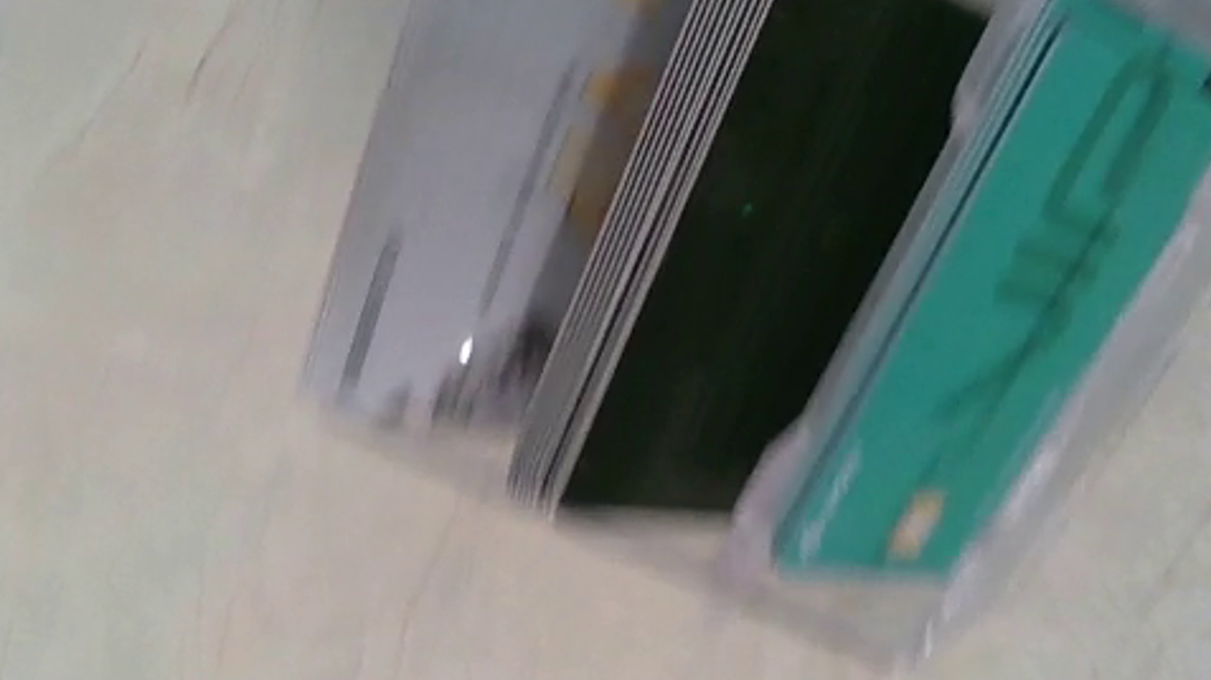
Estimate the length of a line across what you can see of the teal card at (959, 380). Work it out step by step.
Actual span ≈ 8.7 cm
Edges: (851, 572), (1159, 29)
Span in the image = √((1159 - 851)² + (572 - 29)²) = 624 px
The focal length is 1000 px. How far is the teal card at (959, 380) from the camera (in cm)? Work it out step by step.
Depth = focal length × actual span / span in the image = 1000 × 8.7 / 624 = 13.9 cm
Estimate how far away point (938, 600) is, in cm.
19.6
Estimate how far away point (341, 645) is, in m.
0.251
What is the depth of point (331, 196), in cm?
21.7
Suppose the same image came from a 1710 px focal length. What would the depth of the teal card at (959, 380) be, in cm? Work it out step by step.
Depth = focal length × actual span / span in the image = 1710 × 8.7 / 624 = 23.8 cm
